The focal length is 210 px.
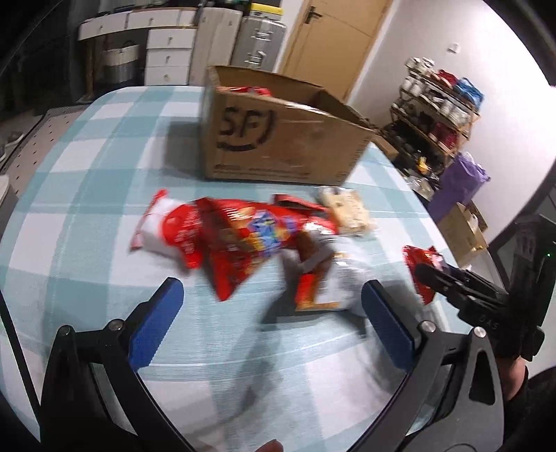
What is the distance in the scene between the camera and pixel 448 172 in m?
1.247

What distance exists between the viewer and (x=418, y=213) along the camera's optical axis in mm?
410

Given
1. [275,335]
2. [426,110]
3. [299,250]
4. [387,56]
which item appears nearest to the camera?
[275,335]

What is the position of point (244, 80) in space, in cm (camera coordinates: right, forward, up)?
(-5.3, 33.2, 25.3)

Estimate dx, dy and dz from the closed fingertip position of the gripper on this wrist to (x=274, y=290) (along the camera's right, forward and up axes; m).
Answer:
(0.002, 0.080, -0.039)

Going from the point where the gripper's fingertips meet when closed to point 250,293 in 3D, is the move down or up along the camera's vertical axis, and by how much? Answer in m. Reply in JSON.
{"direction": "down", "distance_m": 0.040}

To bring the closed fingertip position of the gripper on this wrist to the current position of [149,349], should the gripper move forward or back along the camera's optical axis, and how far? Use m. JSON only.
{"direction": "back", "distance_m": 0.065}

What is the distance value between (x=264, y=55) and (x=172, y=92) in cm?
156.7

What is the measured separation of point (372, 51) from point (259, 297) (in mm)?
3273

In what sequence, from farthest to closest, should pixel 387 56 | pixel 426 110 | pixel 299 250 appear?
pixel 387 56
pixel 426 110
pixel 299 250

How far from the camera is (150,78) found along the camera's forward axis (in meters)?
1.417

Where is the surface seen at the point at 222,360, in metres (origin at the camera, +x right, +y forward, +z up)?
(-0.043, 0.151, -0.123)

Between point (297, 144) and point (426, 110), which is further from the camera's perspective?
point (426, 110)

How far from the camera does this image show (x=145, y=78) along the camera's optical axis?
55.00 inches

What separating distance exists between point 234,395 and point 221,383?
15mm

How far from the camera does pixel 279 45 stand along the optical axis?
1.469 metres

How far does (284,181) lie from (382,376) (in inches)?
11.79

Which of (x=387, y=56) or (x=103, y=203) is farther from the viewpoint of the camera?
(x=387, y=56)

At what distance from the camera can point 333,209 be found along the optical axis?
294 mm

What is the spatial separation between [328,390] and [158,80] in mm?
2239

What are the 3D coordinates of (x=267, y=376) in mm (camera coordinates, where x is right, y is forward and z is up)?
(-5, 152, -140)

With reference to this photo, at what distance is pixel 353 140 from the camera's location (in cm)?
28.1

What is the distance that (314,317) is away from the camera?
0.202 meters

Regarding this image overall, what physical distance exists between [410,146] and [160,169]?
2.068 m

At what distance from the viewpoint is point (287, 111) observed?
225 mm

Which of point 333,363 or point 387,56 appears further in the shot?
point 387,56

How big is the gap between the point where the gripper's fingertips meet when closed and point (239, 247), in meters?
0.055
